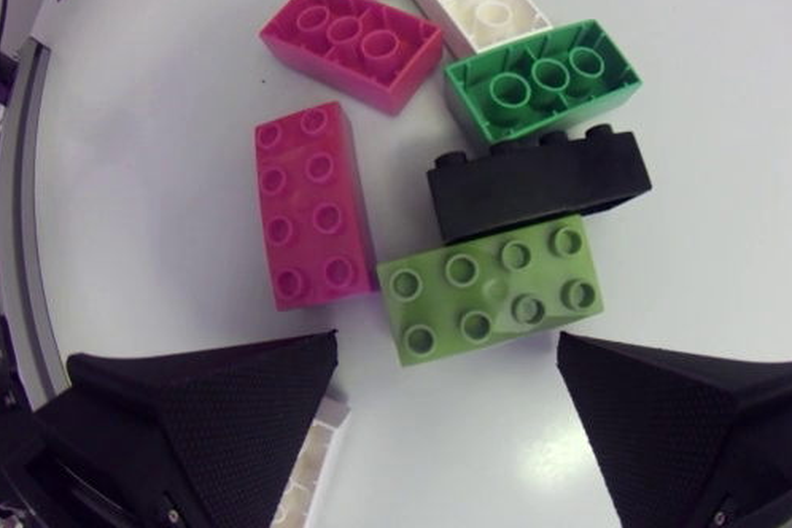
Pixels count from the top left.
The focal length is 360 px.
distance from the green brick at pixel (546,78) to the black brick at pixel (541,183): 1.8 inches.
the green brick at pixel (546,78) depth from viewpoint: 4.4 inches.
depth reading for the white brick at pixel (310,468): 3.7 inches.
